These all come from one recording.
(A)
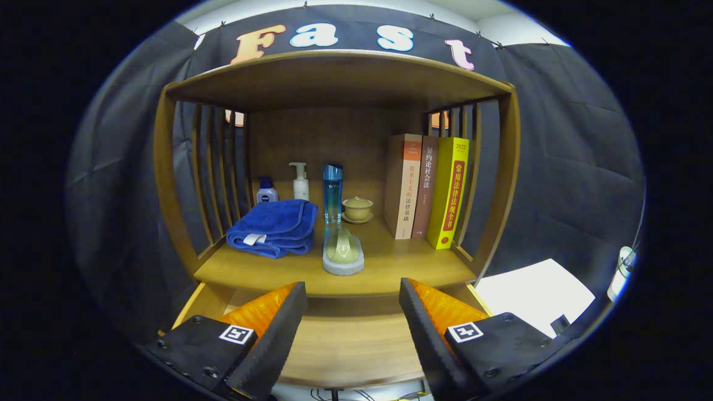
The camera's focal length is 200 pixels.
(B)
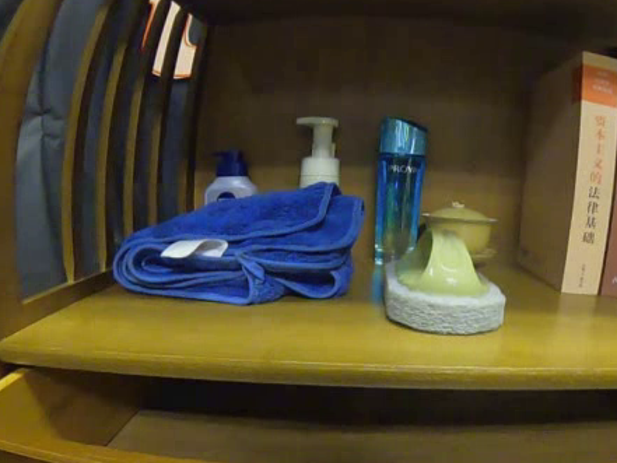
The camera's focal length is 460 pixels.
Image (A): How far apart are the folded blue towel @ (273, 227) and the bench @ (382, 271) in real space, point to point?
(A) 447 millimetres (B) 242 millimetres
(B)
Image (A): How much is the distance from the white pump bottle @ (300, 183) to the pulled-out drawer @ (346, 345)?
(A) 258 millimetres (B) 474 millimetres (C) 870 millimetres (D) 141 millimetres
(B)
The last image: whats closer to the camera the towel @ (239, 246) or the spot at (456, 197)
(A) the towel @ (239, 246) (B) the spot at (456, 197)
(A)
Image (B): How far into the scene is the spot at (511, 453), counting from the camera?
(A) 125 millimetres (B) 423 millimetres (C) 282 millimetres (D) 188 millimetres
(C)
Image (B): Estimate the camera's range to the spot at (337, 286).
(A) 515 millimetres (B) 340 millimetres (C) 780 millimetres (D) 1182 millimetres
(B)
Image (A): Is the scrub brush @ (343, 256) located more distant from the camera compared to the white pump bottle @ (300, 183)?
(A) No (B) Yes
(A)
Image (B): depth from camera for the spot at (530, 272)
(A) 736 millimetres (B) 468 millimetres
(B)
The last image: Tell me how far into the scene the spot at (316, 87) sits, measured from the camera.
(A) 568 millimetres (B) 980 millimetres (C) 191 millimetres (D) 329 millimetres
(A)
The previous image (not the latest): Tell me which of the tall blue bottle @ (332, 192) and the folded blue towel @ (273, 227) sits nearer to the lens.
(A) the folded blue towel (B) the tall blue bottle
(A)
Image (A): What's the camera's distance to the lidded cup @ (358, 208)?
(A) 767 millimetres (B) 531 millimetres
(B)
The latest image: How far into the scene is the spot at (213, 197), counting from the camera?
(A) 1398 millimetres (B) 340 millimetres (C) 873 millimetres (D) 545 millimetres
(D)
